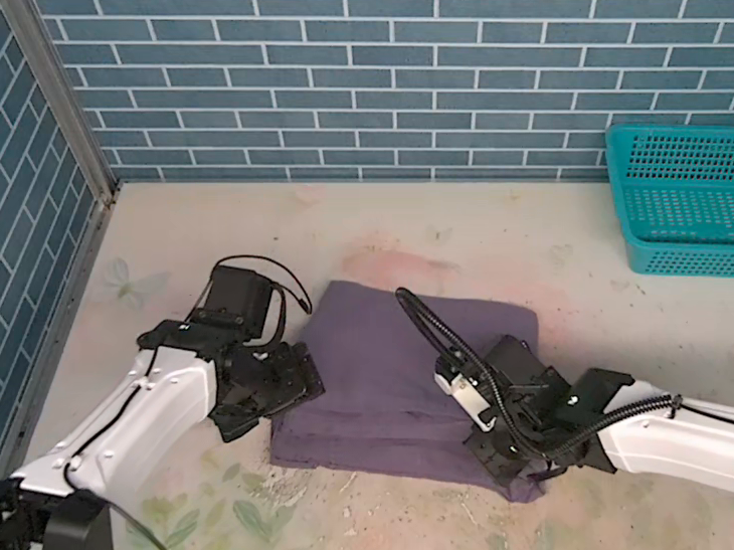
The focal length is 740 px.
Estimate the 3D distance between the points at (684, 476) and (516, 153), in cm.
73.9
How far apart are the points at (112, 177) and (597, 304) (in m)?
0.831
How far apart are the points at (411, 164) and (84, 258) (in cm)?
55.2
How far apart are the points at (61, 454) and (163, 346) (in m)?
0.147
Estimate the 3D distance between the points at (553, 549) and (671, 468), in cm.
33.7
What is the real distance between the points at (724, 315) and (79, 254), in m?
1.009
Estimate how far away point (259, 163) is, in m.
1.243
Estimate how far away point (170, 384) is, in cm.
57.7
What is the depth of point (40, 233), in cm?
107.6
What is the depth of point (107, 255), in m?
1.146
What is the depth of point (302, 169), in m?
1.255
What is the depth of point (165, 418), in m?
0.551
